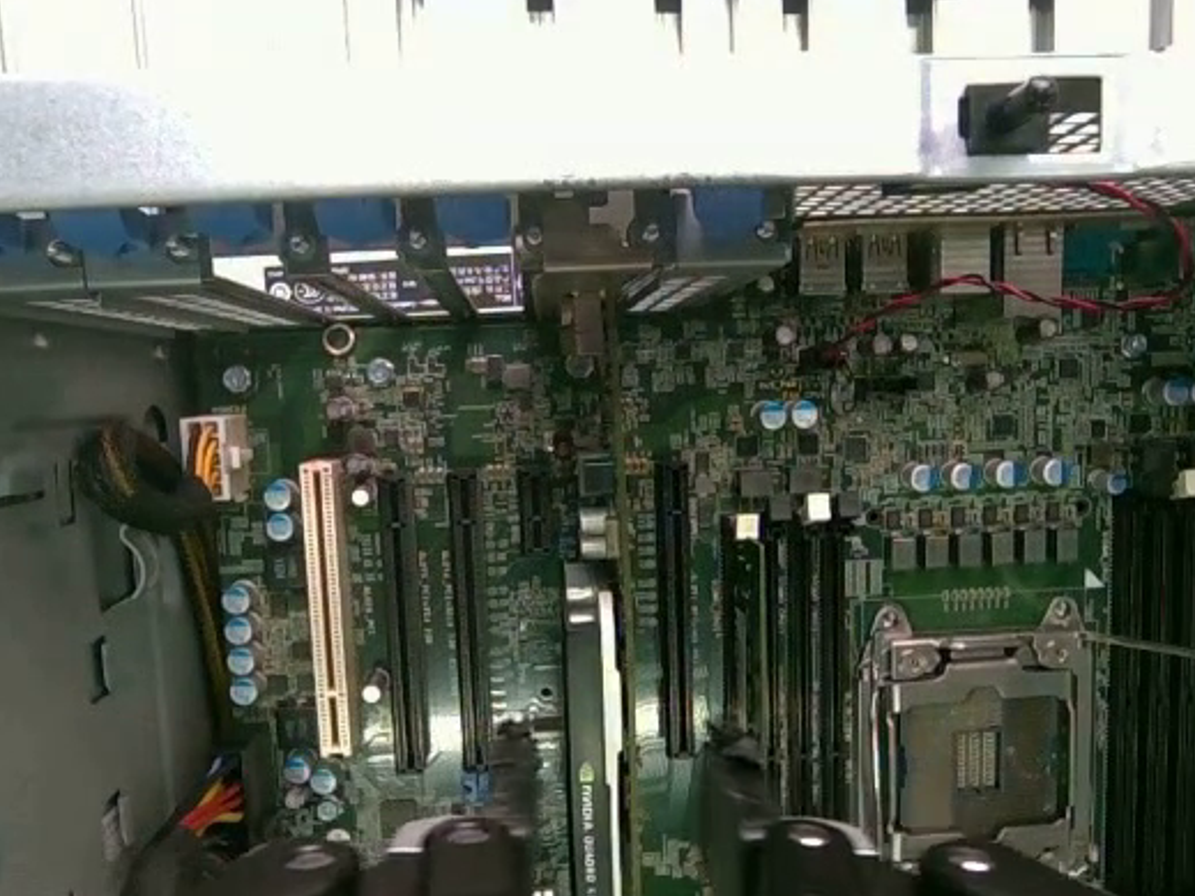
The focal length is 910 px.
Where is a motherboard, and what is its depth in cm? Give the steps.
Position in the image: (701, 530)
Opposite edges: (232, 677), (1120, 579)
Apparent span = sqrt((1120 - 232)**2 + (677 - 579)**2) = 893 px
Actual span ~ 27.4 cm
Distance from the camera = focal length * actual span / apparent span = 910 * 27.4 / 893 = 27.9 cm
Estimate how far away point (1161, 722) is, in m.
0.286
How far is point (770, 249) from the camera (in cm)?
16.1
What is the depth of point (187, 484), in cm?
22.6
